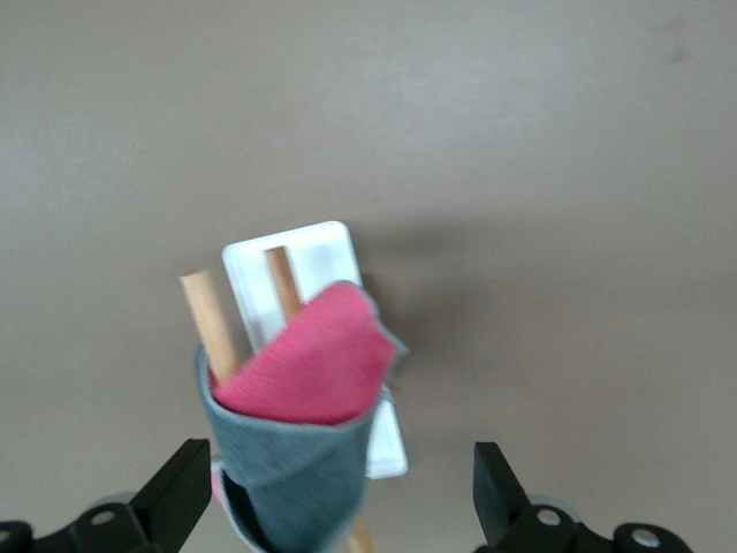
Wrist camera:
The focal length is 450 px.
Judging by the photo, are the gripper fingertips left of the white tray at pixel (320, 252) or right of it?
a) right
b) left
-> a)
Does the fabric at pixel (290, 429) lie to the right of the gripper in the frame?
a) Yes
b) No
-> b)
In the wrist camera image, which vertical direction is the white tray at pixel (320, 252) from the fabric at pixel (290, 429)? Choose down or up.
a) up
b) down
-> a)
